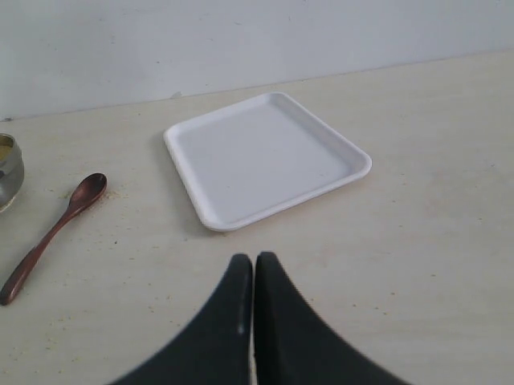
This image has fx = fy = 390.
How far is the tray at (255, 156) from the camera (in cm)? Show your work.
Actual size ≈ 19.5 cm
Edge pixels: (185, 185), (328, 126)
Apparent size = √((328 − 185)² + (185 − 126)²) = 155 px
Distance = focal length × actual size ÷ apparent size = 390 × 19.5 ÷ 155 = 49.1 cm
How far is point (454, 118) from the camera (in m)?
0.488
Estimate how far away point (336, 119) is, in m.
0.533
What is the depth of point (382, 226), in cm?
36.3
